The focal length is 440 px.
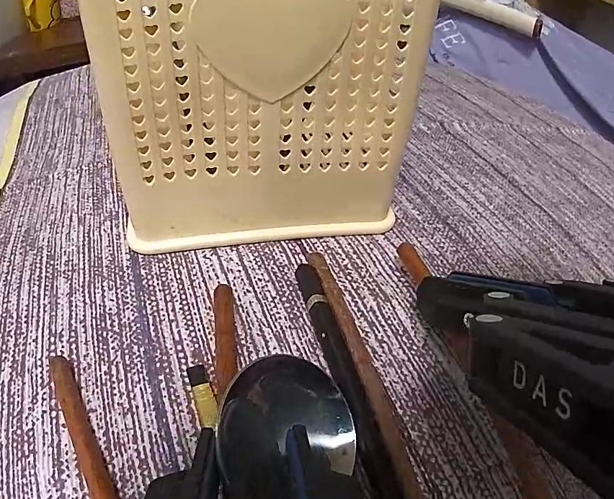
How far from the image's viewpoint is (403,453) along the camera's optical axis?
5.03 inches

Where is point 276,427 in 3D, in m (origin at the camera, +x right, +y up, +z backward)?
(-0.007, -0.044, -0.103)

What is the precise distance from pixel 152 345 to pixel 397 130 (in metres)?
0.135

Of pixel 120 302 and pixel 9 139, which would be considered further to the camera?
pixel 9 139

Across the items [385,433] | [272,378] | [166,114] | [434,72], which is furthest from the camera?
[434,72]

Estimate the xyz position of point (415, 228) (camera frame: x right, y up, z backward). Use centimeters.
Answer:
(5.7, 1.2, -22.7)

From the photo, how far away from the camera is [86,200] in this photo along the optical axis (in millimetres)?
226

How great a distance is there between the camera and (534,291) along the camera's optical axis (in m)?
0.131

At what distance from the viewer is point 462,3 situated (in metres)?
0.624

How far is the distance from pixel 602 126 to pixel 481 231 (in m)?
0.538

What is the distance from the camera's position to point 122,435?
12.6 cm

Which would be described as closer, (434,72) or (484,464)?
(484,464)

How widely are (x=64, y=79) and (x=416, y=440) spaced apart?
0.450m

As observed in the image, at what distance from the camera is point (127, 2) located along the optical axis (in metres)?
0.125

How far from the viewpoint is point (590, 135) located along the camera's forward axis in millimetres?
409

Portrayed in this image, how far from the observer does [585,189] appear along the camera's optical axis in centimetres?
29.8

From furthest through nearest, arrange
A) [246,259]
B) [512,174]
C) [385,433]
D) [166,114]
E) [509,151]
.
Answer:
[509,151]
[512,174]
[246,259]
[166,114]
[385,433]

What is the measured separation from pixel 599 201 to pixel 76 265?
35.2cm

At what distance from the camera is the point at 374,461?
4.94 inches

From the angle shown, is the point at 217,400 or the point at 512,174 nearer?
the point at 217,400

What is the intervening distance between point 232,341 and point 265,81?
0.322 feet

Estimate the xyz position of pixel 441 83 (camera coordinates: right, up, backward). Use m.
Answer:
(0.149, 0.185, -0.447)
